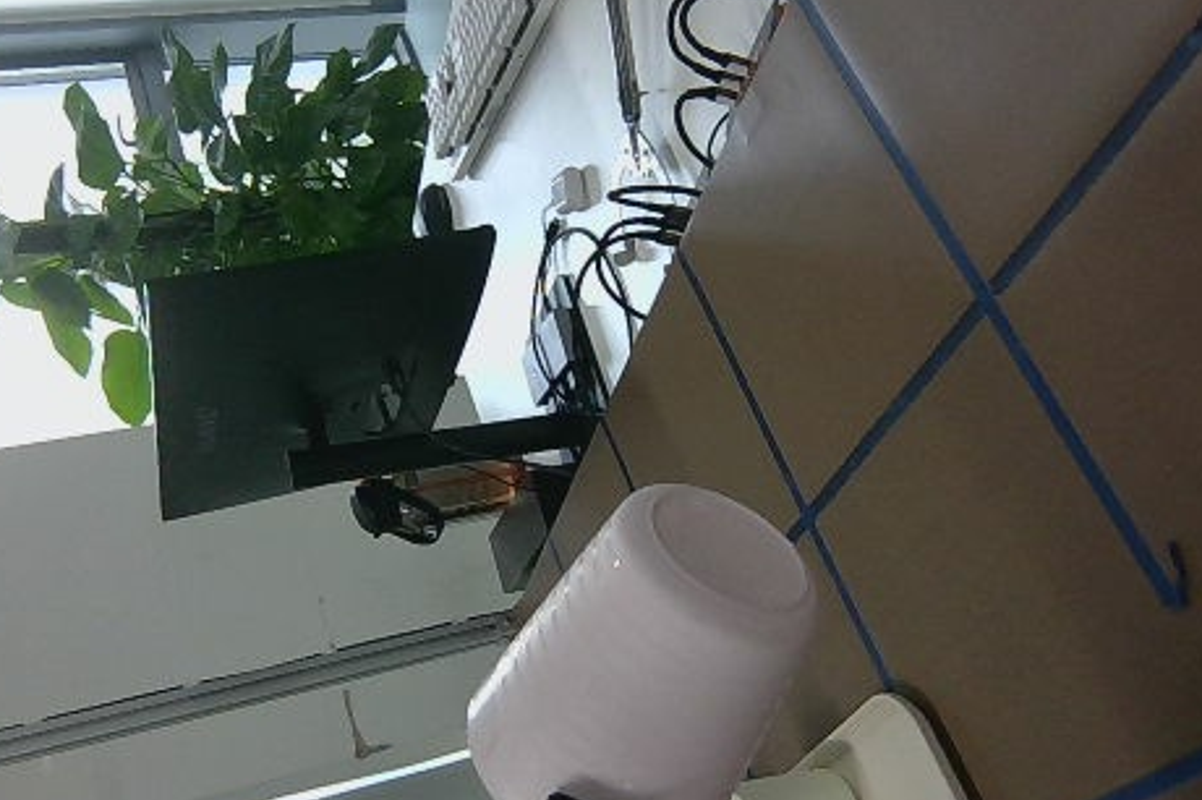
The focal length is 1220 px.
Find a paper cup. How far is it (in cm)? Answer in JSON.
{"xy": [633, 699], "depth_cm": 30.4}
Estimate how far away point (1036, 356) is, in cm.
60.3
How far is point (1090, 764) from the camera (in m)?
0.62
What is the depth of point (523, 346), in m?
1.51
